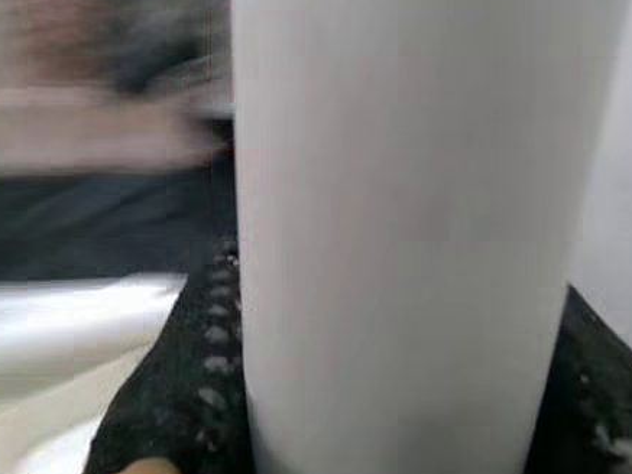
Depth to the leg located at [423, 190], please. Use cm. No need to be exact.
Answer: 5 centimeters
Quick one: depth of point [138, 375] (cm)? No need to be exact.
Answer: 6 centimeters
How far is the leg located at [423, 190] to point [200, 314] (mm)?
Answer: 30 millimeters
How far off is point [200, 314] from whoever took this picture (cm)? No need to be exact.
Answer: 7 centimeters
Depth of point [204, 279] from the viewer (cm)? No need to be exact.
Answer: 7 centimeters
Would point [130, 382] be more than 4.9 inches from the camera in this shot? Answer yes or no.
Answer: no
